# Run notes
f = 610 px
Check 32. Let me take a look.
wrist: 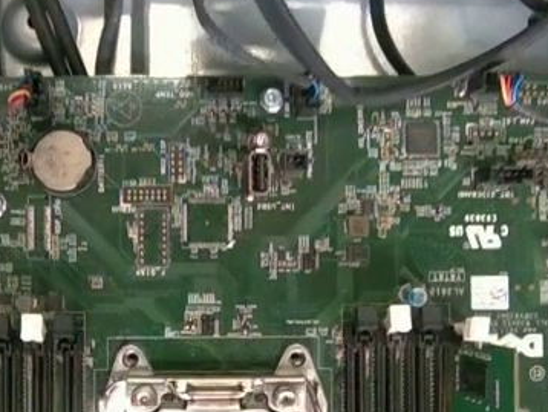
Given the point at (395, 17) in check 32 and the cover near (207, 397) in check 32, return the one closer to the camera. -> the cover near (207, 397) in check 32
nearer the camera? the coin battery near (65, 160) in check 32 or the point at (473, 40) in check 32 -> the coin battery near (65, 160) in check 32
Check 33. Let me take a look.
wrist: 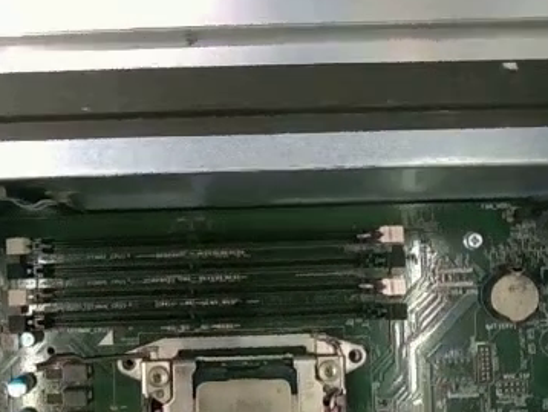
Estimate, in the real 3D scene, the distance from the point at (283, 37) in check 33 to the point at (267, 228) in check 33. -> 9.9 cm
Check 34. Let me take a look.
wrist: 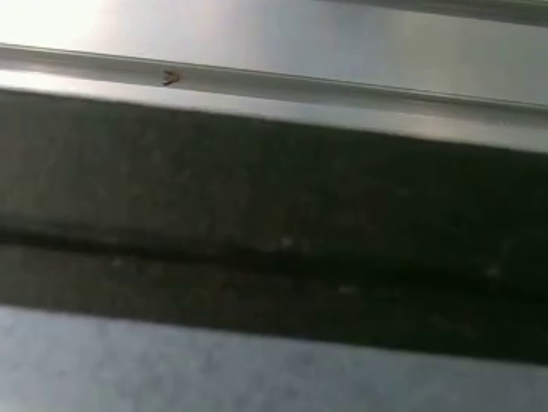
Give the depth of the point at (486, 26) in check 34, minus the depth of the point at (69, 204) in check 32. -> 4.0 cm
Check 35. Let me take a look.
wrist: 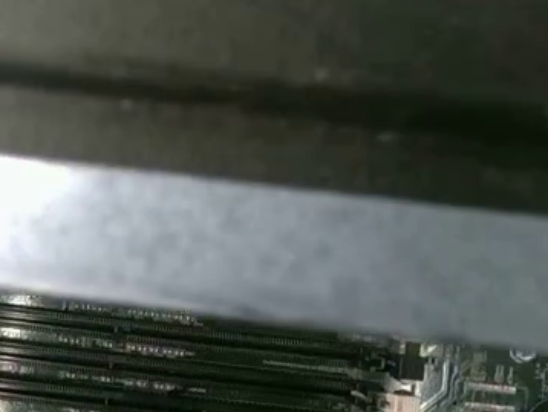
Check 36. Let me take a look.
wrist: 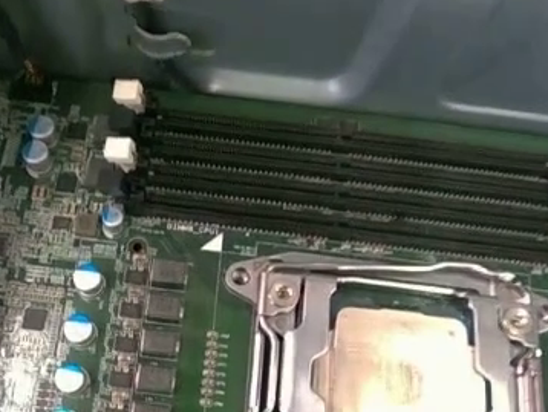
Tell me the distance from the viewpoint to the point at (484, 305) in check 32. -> 21.6 cm
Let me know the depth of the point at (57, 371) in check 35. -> 16.5 cm
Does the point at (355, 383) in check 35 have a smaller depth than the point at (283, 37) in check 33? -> yes
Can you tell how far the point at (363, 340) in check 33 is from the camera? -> 25.8 cm
